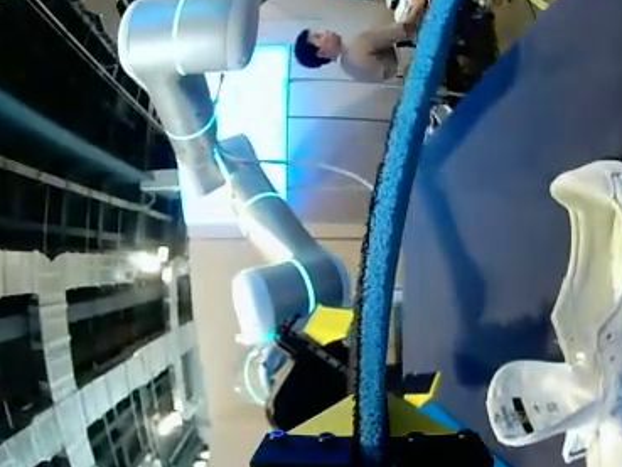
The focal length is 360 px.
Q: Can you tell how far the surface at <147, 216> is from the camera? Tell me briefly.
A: Maybe 21.5 feet.
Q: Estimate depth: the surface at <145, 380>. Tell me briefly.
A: 18.8 feet.
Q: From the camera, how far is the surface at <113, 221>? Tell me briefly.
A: About 18.2 feet from the camera.
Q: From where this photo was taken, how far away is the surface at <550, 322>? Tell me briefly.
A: About 1.1 feet.
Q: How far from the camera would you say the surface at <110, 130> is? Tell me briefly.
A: 17.0 feet.
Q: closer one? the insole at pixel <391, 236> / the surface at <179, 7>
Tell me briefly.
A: That's the insole at pixel <391, 236>.
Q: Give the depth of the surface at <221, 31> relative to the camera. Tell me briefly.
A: 1.2 feet, roughly.
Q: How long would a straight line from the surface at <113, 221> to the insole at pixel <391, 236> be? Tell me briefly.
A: Just about 21.2 feet.
